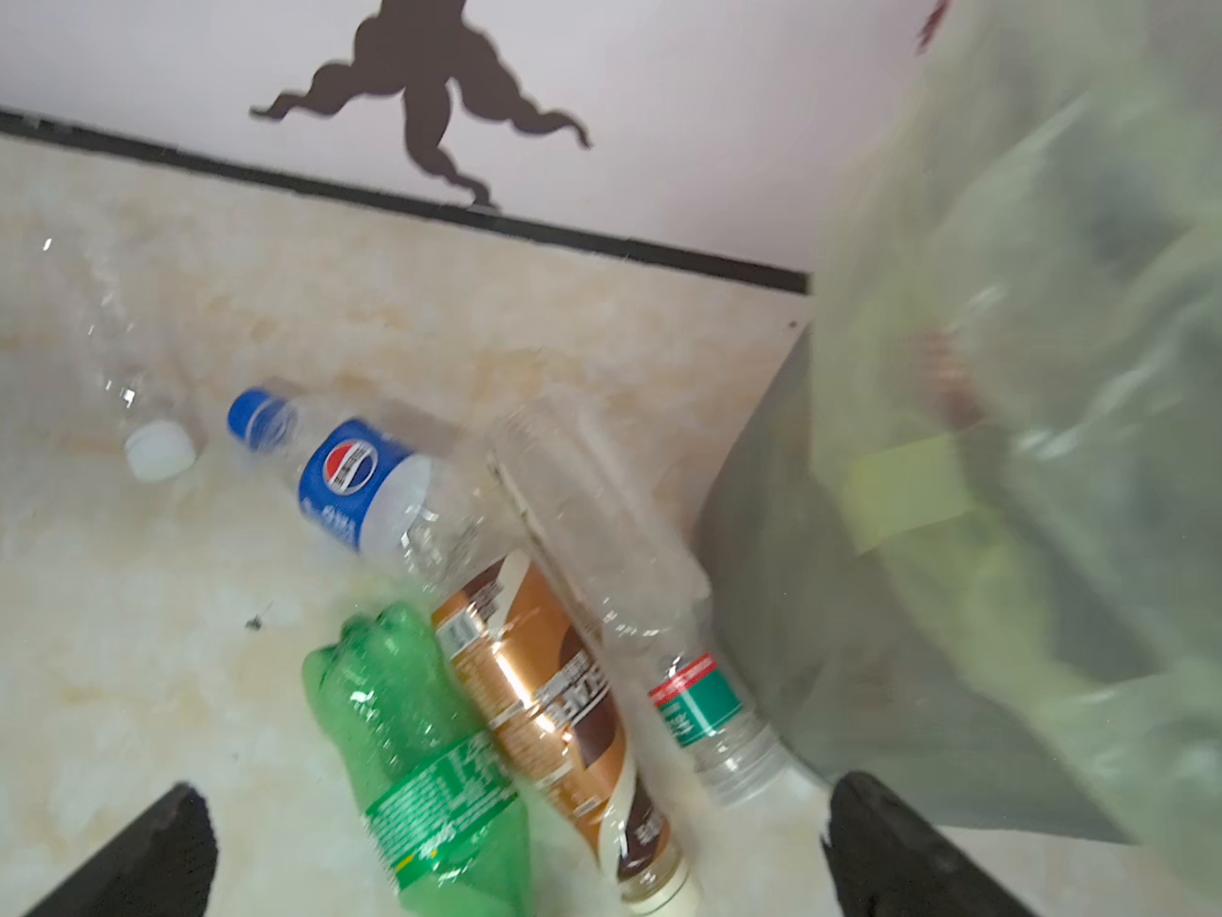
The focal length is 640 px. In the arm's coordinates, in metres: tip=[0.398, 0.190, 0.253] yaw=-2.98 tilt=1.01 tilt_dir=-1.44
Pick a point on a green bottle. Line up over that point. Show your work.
Green bottle: pixel (440, 806)
Spot straight below the gripper: (486, 839)
Offset right in the image ≈ -0.017 m
Offset up in the image ≈ 0.011 m
Image right, in the arm's axes = (cos(yaw), sin(yaw)) = (cos(-2.98), sin(-2.98)) = (-0.987, -0.161)
Image up, in the arm's axes = (-sin(yaw), cos(yaw)) = (0.161, -0.987)
Move = offset right × image right + offset up × image up = -0.017 × (-0.987, -0.161) + 0.011 × (0.161, -0.987) = (0.019, -0.008) m
Goal = tip + move = (0.398, 0.190) + (0.019, -0.008) = (0.417, 0.182) m
Length of the move = √(0.019² + (-0.008)²) = 0.021 m
Lined up already (within 0.02 m)? 0.021 ≥ 0.02, so no
